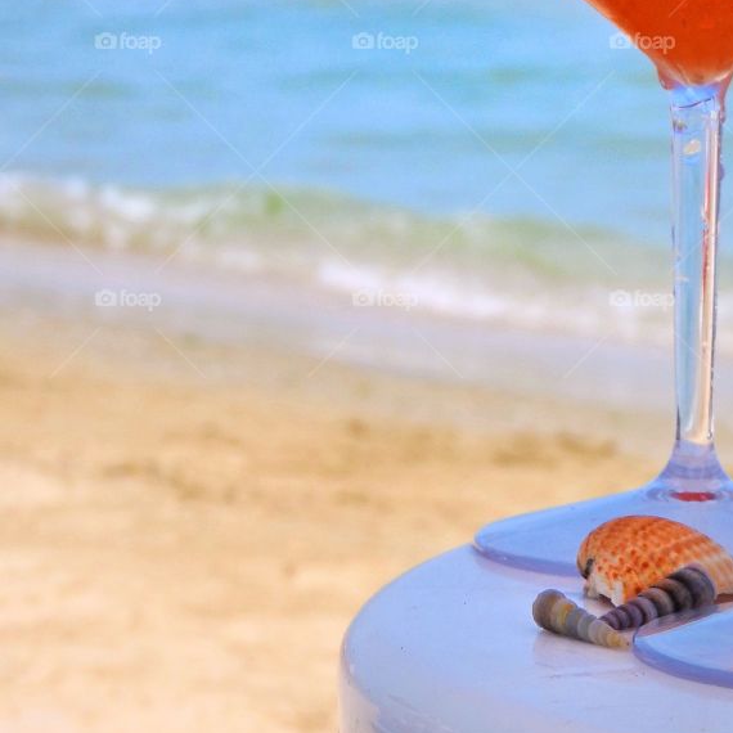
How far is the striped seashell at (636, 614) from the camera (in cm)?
64.4
